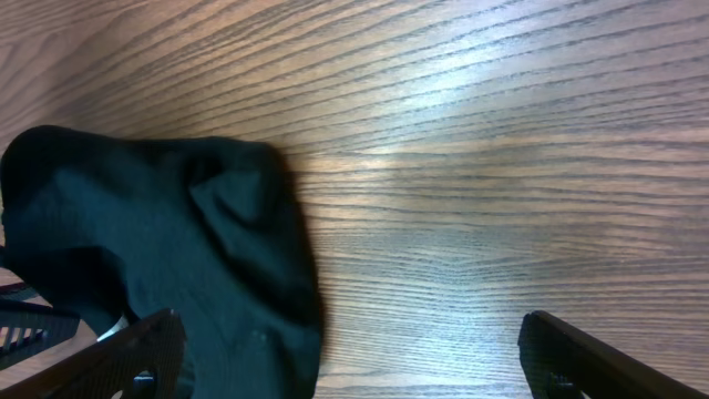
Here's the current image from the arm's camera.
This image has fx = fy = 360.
The black fabric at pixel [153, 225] lies roughly 20.9 cm from the fingertips.
